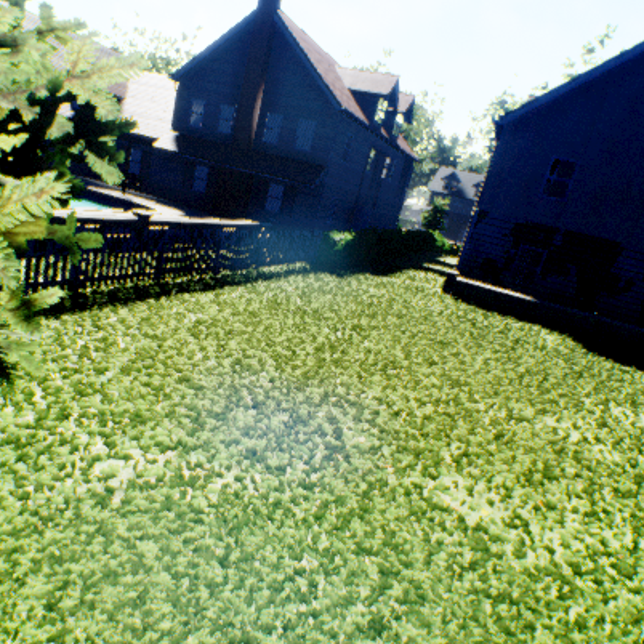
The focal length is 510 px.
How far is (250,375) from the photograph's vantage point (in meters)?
7.86

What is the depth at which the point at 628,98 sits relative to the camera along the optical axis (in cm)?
1961

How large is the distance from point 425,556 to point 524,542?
1.40m

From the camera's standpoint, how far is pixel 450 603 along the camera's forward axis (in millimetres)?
4194

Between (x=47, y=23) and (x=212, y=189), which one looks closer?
(x=47, y=23)

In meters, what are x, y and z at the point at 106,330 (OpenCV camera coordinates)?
(-3.45, 0.14, 7.95)

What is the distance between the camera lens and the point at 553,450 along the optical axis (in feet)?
26.1

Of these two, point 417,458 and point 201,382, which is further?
point 201,382

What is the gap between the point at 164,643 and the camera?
3.18 meters

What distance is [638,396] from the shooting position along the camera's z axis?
1246 centimetres

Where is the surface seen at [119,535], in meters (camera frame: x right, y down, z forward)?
(-1.61, 1.69, 3.91)

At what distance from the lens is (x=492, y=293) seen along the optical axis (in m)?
19.8

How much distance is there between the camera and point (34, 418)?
5.09m

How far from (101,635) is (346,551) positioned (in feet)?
7.08

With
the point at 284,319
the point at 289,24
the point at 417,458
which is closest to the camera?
the point at 417,458

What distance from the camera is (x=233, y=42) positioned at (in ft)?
92.5

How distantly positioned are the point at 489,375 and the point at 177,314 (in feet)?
21.5

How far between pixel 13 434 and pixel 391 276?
1912 cm

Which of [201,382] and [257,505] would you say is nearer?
[257,505]

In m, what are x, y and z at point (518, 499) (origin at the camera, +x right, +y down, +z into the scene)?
(2.34, 2.13, 6.31)

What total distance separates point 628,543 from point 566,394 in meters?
5.26

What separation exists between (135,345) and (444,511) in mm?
5000

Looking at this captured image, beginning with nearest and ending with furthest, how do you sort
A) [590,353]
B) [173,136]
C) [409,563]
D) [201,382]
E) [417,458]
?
[409,563] → [417,458] → [201,382] → [590,353] → [173,136]
